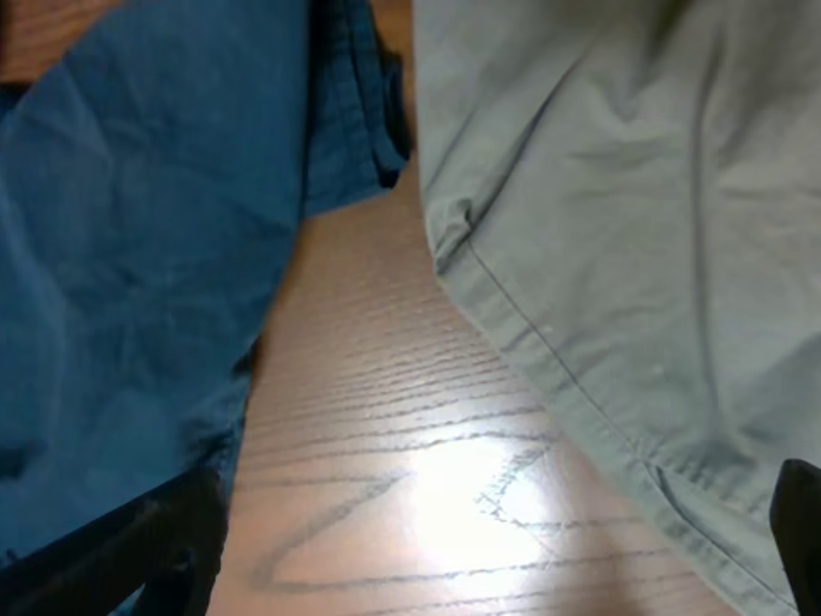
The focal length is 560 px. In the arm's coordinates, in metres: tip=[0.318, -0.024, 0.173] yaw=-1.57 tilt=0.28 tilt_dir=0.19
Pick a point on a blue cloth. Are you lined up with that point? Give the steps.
Blue cloth: pixel (209, 125)
Going straight down, the gripper lands at: (515, 327)
Error right in the picture ≈ -0.147 m
Error up in the picture ≈ 0.093 m
Picture right, in the arm's axes = (cos(yaw), sin(yaw)) = (cos(-1.57), sin(-1.57)) = (0.001, -1.000)
Picture up, in the arm's axes = (-sin(yaw), cos(yaw)) = (1.000, 0.001)
Move = error right × picture right + error up × picture up = -0.147 × (0.001, -1.000) + 0.093 × (1.000, 0.001) = (0.093, 0.147) m
New position = tip + move = (0.318, -0.024) + (0.093, 0.147) = (0.411, 0.123) m
Distance to move = √(0.093² + 0.147²) = 0.174 m
Lined up (within 0.02 m)? 0.174 ≥ 0.02, so no
